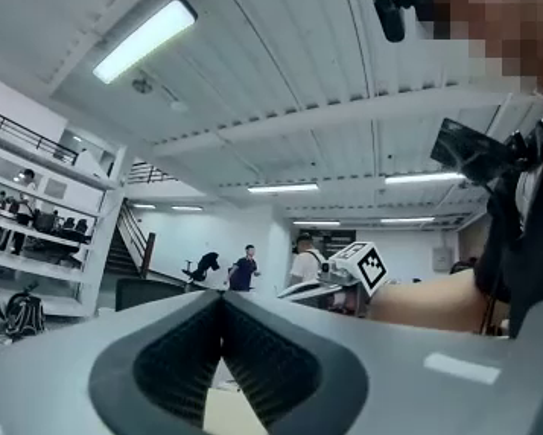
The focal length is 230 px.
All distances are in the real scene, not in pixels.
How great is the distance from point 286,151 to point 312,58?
1.74 metres

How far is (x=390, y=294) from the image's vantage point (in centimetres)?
38.8

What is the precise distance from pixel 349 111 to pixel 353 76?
0.39 metres

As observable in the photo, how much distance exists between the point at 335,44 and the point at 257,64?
2.270ft

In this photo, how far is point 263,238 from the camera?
5.06 m

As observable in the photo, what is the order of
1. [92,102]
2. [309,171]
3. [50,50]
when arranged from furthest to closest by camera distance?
[309,171] > [92,102] > [50,50]

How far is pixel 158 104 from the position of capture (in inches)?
92.31

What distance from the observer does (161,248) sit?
5817 mm

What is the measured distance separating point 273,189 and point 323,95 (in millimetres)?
1873

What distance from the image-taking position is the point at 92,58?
59.04 inches

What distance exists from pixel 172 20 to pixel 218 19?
1.612ft

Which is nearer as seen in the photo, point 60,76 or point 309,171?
point 60,76

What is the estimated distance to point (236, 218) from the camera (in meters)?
5.32

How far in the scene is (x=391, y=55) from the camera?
1.58 metres

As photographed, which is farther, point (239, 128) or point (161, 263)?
point (161, 263)

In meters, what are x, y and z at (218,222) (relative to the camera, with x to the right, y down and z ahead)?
(-1.263, 0.147, 5.431)

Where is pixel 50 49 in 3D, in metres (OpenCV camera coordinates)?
(-2.202, -1.687, 1.250)

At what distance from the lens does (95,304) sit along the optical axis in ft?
8.21

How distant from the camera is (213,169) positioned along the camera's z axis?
4.28 m

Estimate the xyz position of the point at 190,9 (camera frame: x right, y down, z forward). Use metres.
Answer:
(-0.411, -1.198, 0.938)

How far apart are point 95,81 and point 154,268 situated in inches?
204.05

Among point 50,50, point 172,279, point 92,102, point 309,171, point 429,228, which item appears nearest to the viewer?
point 50,50

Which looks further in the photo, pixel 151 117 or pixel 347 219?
pixel 347 219
